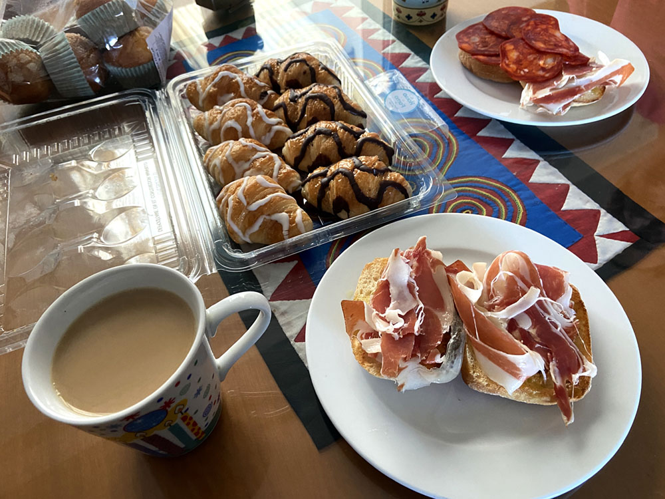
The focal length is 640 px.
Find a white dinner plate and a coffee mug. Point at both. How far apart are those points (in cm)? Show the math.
White dinner plate: at (511, 92), depth: about 59.6 cm
Coffee mug: at (169, 401), depth: about 34.2 cm
Gap in the image plane: about 33.9 cm
Depth gap = 59.6 - 34.2 = 25.4 cm
Distance = sqrt(gap in the image plane^2 + depth gap^2) = sqrt(33.9^2 + 25.4^2) = 42.4 cm
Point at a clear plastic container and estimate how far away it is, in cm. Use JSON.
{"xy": [322, 225], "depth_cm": 52.6}
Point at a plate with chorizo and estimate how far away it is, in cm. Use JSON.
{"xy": [539, 66], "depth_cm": 57.2}
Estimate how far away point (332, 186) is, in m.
0.513
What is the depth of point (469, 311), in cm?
39.8
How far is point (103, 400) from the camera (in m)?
0.347
